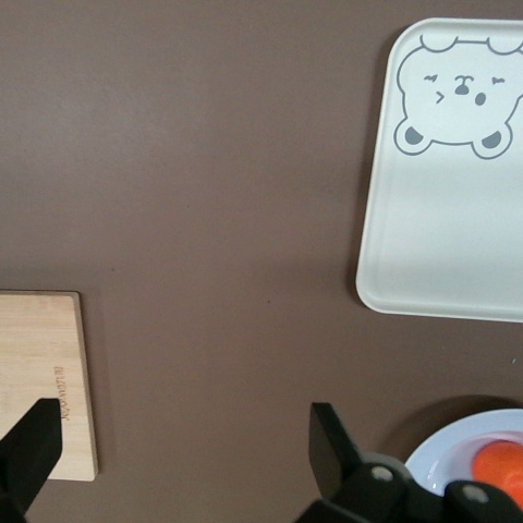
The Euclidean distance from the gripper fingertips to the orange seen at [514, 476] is 17.3 in.
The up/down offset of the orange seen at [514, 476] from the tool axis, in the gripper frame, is 6.9 in down.
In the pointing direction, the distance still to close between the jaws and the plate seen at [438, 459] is 11.1 in.
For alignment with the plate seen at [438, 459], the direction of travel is right.
